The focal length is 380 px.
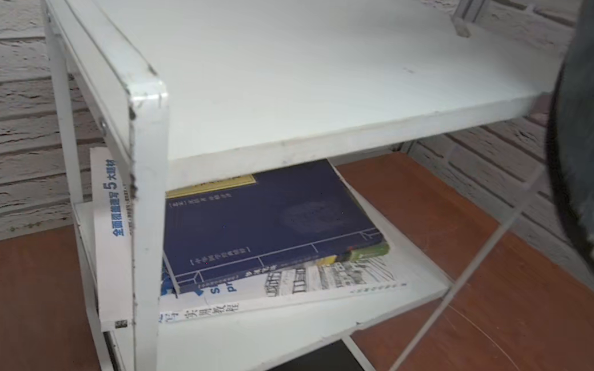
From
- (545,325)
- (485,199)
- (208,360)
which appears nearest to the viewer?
(208,360)

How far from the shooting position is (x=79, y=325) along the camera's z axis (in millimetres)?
402

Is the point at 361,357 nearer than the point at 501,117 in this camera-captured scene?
No

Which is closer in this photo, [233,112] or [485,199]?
[233,112]

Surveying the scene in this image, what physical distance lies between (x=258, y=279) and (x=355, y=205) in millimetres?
117

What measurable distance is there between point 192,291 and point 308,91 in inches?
6.56

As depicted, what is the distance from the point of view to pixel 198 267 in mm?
271

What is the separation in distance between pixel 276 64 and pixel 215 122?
0.217ft

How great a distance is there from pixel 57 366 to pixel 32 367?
2.6 centimetres

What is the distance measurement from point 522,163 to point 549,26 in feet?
0.687

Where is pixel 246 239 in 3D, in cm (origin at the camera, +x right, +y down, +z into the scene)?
(-4.2, 4.1, 30.4)

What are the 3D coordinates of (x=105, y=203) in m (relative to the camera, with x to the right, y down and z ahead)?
(-0.166, 0.014, 0.304)

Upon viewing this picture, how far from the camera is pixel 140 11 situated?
223 millimetres

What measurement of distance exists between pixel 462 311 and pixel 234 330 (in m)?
0.445

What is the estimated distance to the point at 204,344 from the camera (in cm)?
25.7

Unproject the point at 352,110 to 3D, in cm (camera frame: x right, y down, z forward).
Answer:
(2.0, -2.9, 17.5)

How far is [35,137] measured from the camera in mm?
450

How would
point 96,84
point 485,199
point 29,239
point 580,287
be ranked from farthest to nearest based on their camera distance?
1. point 485,199
2. point 580,287
3. point 29,239
4. point 96,84

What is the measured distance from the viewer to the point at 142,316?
145 mm

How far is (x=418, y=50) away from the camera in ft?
0.836

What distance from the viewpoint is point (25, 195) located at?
18.81 inches

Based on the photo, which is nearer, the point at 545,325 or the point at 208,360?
the point at 208,360

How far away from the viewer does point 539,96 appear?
0.238 meters
